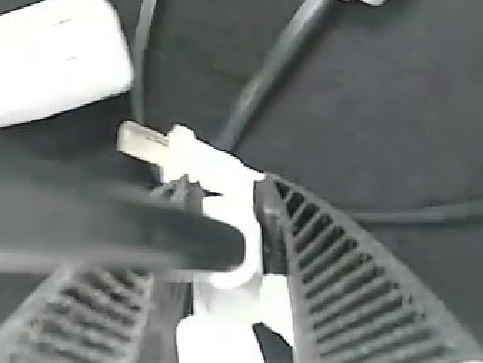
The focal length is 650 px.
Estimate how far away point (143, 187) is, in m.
0.21
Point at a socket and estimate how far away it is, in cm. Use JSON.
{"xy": [36, 57], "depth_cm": 19.3}
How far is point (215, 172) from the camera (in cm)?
19.4
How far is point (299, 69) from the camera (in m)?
0.22
